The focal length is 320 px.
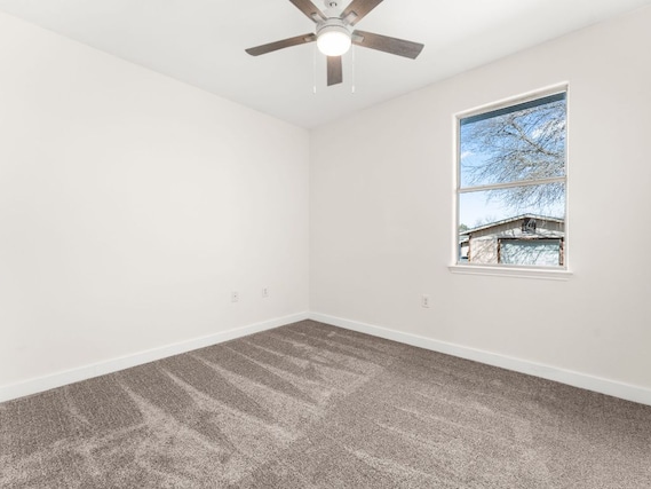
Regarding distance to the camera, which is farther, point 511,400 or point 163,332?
point 163,332

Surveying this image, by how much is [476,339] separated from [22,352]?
3.53 metres

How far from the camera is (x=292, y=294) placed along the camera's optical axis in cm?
420

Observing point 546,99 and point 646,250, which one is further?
point 546,99

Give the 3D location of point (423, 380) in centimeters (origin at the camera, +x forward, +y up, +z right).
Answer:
(247, -106, 77)

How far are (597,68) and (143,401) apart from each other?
12.8ft

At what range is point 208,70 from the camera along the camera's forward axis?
9.60 feet

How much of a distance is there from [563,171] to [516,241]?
2.12 feet

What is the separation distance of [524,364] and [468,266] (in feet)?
2.98

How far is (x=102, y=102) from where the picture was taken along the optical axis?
2647mm

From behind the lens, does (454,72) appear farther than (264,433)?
Yes

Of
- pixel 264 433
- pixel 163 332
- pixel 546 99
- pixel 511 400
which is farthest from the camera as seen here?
pixel 163 332

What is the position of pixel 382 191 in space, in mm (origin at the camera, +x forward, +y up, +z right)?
(3571, 589, 647)

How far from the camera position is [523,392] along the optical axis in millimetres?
2252

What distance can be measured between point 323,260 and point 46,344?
2758 mm

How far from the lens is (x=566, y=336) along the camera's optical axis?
237 centimetres

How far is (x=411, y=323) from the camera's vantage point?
3.33 metres

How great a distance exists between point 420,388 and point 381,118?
275 centimetres

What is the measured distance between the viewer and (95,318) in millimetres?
2634

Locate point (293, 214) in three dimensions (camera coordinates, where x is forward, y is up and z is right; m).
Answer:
(4.22, 0.39, -0.41)

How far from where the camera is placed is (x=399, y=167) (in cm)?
341

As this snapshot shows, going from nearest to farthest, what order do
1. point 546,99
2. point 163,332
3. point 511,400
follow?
point 511,400
point 546,99
point 163,332

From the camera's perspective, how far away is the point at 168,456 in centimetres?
164
